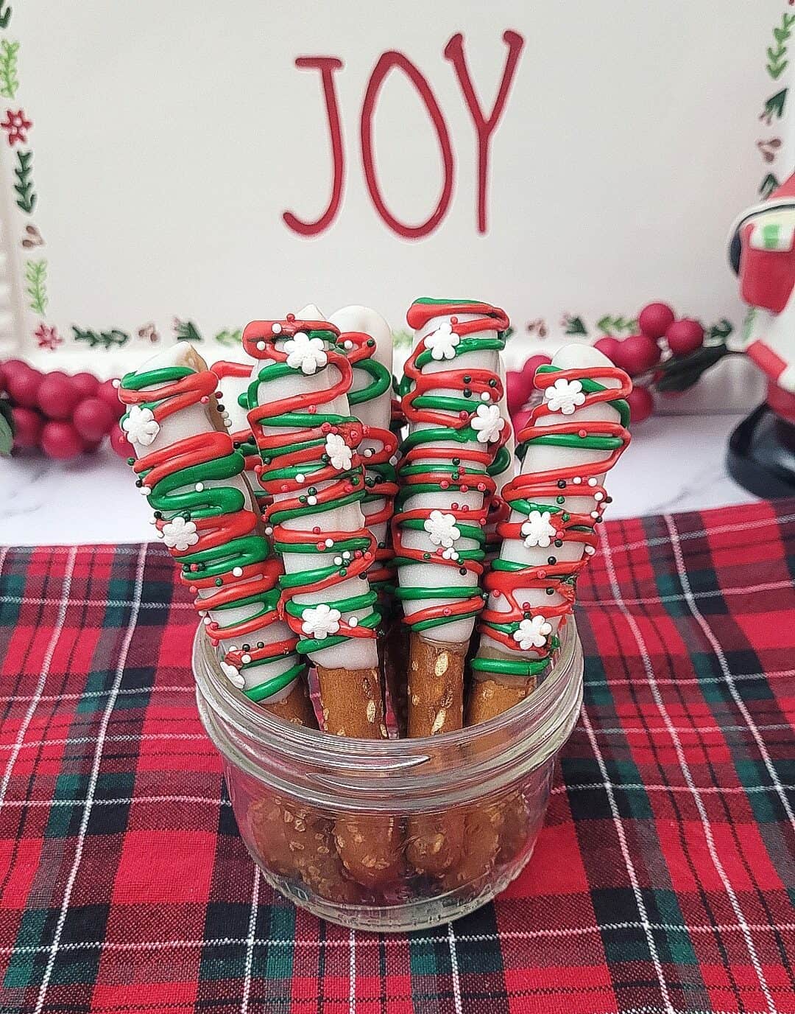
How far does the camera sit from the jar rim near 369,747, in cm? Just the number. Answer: 23.3
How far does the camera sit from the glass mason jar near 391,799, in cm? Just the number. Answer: 23.8
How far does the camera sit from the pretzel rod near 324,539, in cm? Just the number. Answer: 23.0
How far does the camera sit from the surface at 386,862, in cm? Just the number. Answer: 24.7
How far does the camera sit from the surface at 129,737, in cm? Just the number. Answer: 30.3
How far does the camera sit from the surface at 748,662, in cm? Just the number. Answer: 32.7
